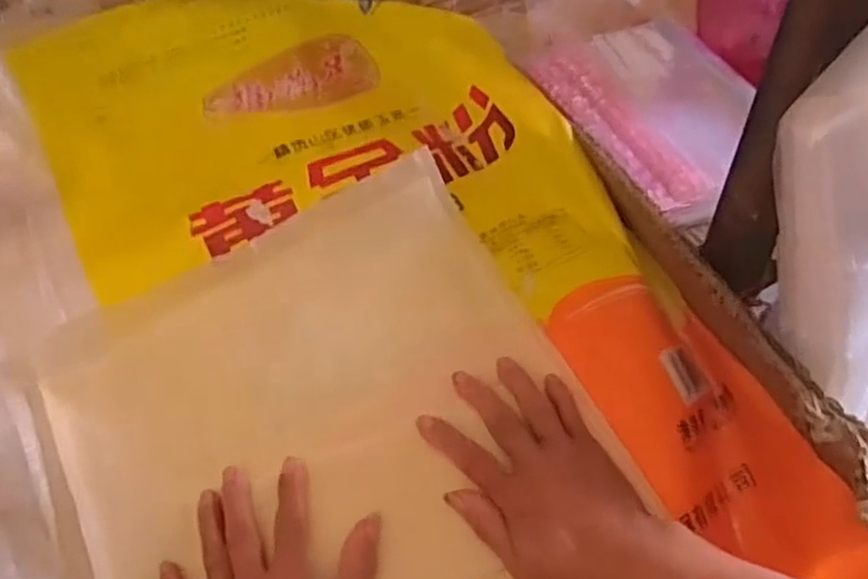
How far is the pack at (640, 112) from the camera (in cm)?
59.2
